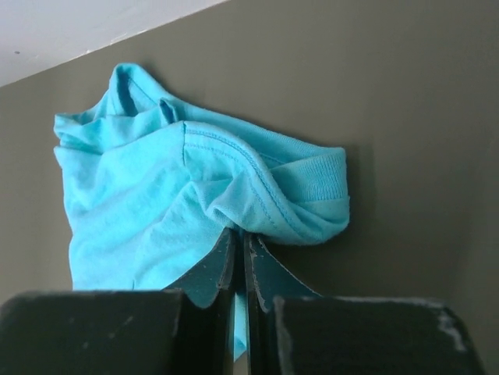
Check whether the end effector's approach axis comes within 2.2 cm of the cloth seen at column 161, row 171. Write 1 for yes and 0 for no.
0
Let me know the depth of the cloth seen at column 161, row 171.
17.8 cm or so.
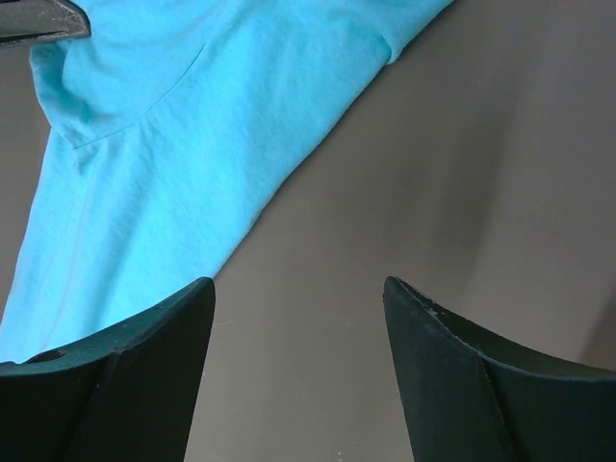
Let me know the depth of the cloth seen at column 185, row 111.
21.7 cm or so.
